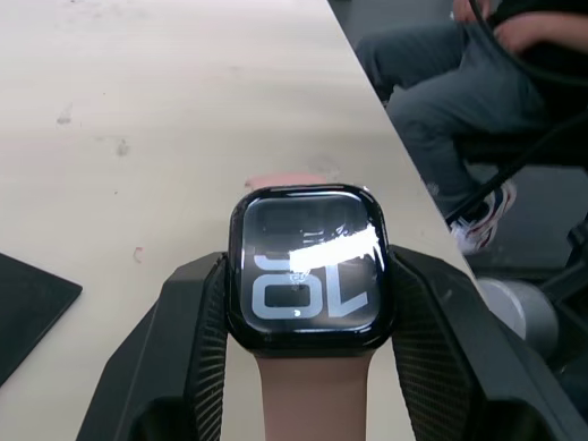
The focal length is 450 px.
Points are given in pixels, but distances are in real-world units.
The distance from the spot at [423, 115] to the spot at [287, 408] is 0.945m.
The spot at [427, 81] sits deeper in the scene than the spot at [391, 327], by 0.883m.
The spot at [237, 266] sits 0.093m from the camera.
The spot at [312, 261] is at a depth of 0.094m.
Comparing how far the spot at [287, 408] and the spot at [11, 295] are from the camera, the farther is the spot at [11, 295].
